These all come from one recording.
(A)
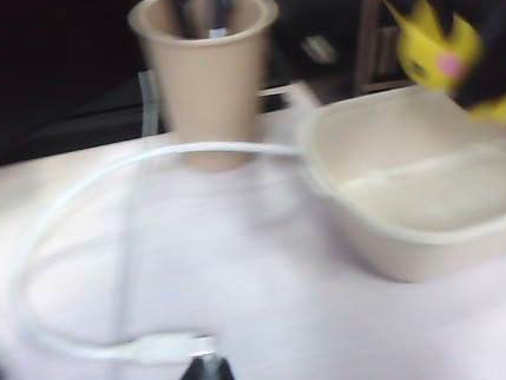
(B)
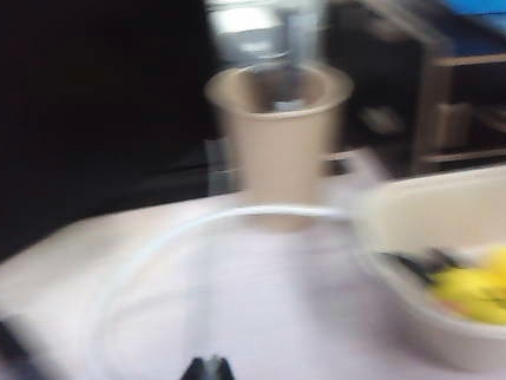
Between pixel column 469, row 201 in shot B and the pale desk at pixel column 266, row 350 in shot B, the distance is 150 mm.
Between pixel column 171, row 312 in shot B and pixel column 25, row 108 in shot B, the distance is 130 mm.
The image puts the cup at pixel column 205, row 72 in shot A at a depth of 277 mm.
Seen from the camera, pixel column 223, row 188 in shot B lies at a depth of 381 mm.
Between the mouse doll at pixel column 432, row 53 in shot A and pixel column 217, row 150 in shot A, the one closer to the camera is the mouse doll at pixel column 432, row 53 in shot A.
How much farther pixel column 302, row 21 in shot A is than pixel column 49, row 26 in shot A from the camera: 111 mm.
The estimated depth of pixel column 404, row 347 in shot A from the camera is 232 mm.
